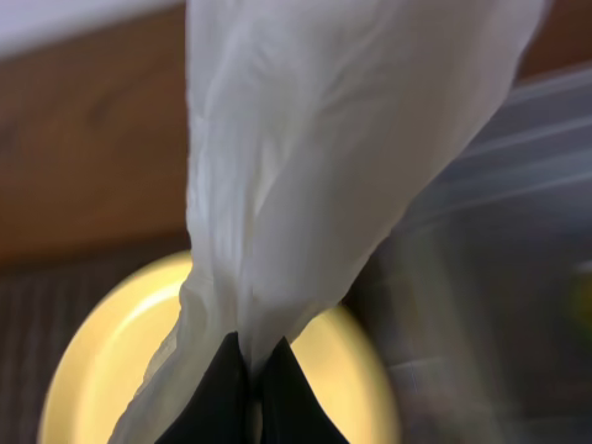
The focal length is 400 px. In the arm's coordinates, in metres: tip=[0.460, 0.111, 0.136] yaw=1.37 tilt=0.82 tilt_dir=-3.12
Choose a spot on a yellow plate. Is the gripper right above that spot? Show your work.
Yellow plate: pixel (114, 344)
Going straight down, the gripper lands at: (309, 371)
Error right in the image ≈ -0.118 m
Error up in the image ≈ 0.015 m
Image right, in the arm's axes = (cos(yaw), sin(yaw)) = (cos(1.37), sin(1.37)) = (0.199, 0.980)
Image up, in the arm's axes = (-sin(yaw), cos(yaw)) = (-0.980, 0.199)
Move = error right × image right + error up × image up = -0.118 × (0.199, 0.980) + 0.015 × (-0.980, 0.199) = (-0.038, -0.113) m
Target = tip + move = (0.460, 0.111) + (-0.038, -0.113) = (0.422, -0.002) m
Distance to move = √((-0.038)² + (-0.113)²) = 0.119 m
Lined up (within 0.02 m)? 0.119 ≥ 0.02, so no
